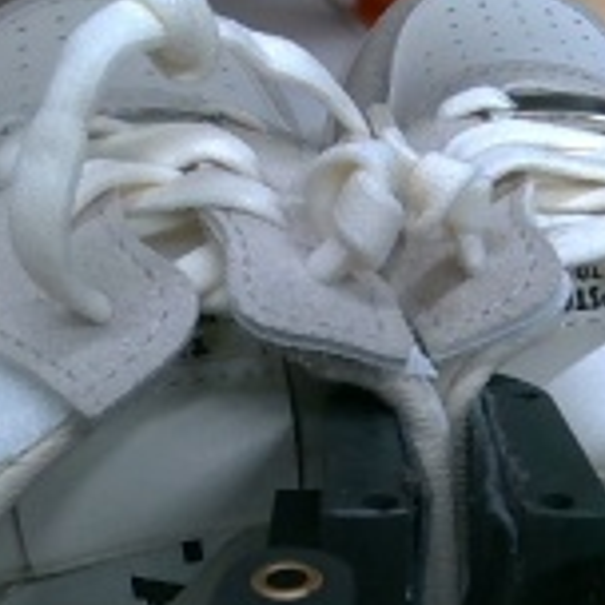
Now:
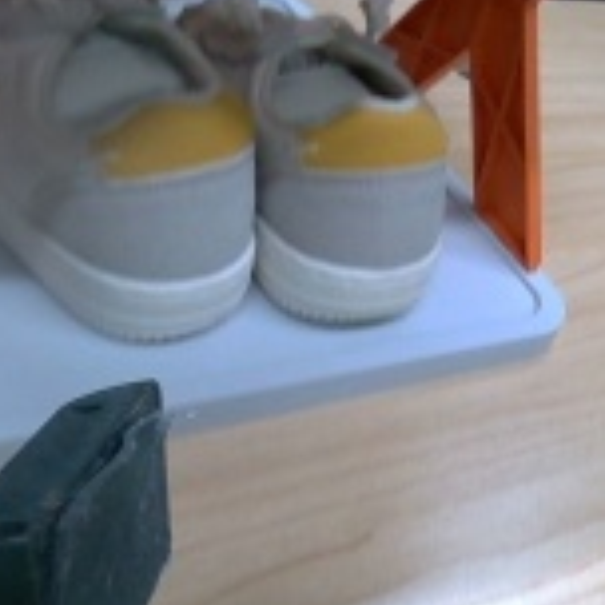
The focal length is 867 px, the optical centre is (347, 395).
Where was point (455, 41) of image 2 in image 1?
out of view
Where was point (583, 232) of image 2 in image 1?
hidden
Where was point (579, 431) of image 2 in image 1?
hidden
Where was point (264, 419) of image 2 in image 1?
hidden
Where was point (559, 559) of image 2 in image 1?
hidden
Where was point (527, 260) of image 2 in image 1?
hidden
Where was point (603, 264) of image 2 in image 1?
hidden
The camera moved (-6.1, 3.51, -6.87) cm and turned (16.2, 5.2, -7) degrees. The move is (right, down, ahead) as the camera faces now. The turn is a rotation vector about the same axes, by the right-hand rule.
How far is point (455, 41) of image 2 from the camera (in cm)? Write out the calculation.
Same point in image 1: out of view, so can't triangulate
Depth by eye: about 32.9 cm
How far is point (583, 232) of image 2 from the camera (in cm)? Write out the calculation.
Same point in image 1: hidden, so can't triangulate
Depth by eye: about 37.1 cm
